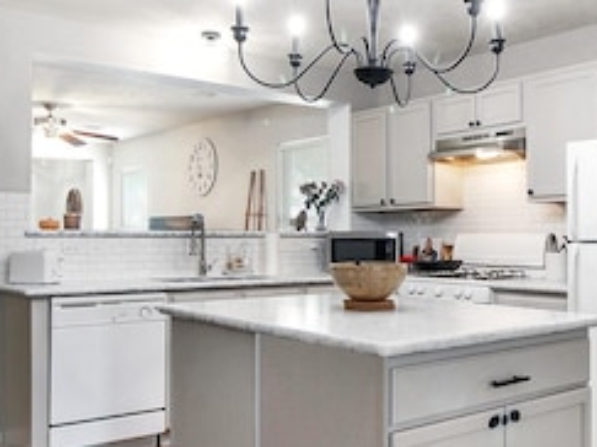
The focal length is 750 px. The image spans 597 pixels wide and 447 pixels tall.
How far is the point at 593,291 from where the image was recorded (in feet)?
11.0

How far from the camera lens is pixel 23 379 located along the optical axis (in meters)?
3.78

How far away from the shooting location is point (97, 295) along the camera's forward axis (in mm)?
3834

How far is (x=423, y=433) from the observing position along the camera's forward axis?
1.83 m

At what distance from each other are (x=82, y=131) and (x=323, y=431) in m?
7.69

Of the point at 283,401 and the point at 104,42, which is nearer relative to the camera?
the point at 283,401

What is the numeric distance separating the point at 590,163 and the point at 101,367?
2.60 m

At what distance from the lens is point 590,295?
11.1 feet

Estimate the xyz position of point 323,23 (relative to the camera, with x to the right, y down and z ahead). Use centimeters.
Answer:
(16, -118, 447)

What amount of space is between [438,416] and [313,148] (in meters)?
5.49

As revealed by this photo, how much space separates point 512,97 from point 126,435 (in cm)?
287

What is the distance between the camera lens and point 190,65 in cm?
484

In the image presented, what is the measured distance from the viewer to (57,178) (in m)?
10.7

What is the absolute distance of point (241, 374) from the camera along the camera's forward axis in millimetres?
2316

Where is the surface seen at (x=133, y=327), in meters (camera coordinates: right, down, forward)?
(-0.84, 0.55, 3.98)

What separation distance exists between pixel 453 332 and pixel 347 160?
3693 millimetres

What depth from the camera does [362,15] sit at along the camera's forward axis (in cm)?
426

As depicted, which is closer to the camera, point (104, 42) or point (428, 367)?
point (428, 367)

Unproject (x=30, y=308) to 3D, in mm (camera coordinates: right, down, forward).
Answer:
(-1268, 412, 3700)

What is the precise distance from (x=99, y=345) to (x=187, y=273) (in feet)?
3.76
